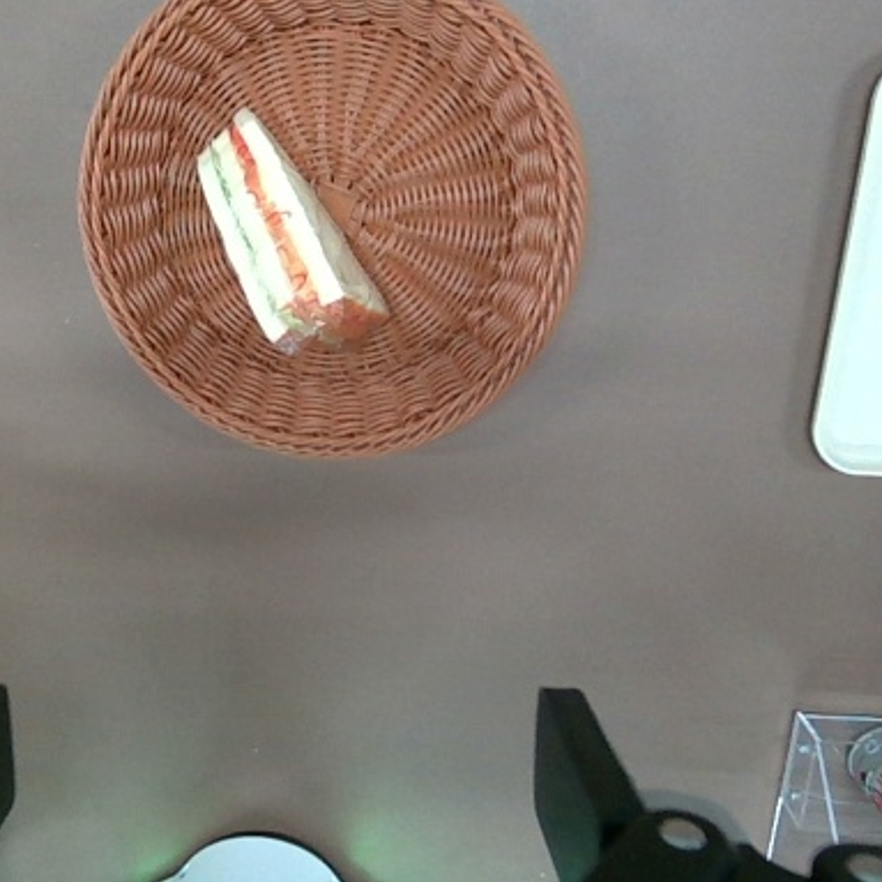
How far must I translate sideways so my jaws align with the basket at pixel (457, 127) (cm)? Maybe 8.0 cm to the right.
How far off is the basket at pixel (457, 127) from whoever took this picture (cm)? Close to 53.5 cm.
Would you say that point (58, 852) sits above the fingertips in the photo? No.
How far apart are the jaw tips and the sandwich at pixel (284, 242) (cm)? Looks like 34.4 cm.
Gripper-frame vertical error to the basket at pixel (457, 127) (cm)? Move the gripper 16.0 cm up.
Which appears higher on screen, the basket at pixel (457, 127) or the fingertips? In the photo, the basket at pixel (457, 127) appears higher than the fingertips.
